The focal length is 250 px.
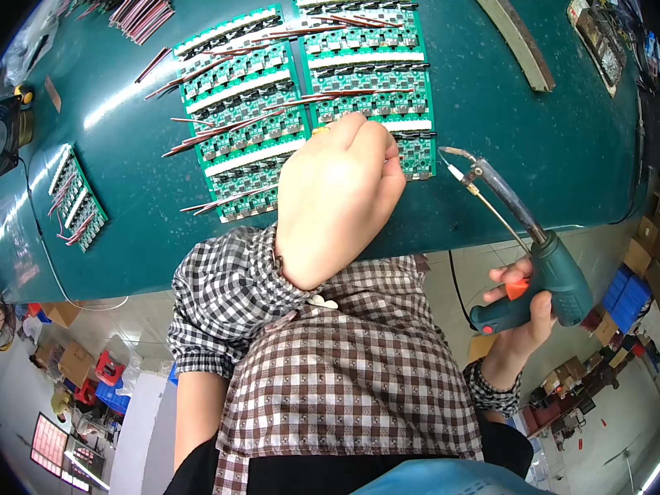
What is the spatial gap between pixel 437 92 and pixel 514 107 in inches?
3.66

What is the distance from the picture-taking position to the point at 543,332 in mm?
157

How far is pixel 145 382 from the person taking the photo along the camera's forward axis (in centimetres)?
134.3

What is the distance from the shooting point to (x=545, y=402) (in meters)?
1.970

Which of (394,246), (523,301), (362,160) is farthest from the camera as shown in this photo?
(394,246)

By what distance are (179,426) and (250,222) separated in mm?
222

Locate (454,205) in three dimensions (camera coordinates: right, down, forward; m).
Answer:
(0.129, -0.044, 0.238)

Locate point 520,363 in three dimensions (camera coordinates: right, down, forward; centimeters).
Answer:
(21.2, 13.0, 20.1)

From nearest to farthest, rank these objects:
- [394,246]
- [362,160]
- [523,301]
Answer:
[362,160], [523,301], [394,246]

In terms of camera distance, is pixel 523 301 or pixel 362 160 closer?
pixel 362 160

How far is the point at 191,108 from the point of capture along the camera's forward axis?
0.172 m

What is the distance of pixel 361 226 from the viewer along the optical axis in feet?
0.540

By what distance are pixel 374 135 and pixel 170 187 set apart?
20.2cm

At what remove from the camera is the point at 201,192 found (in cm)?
22.2

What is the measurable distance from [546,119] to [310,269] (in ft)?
1.000

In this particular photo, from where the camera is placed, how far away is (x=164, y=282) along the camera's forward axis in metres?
0.292

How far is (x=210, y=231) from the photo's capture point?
0.798 ft

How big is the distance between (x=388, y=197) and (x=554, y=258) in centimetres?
14.3

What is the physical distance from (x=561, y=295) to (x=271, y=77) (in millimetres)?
295

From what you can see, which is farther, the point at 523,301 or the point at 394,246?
the point at 394,246

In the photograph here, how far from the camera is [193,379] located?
0.205 meters

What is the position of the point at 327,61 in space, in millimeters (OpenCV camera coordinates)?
(-3, -149, 162)
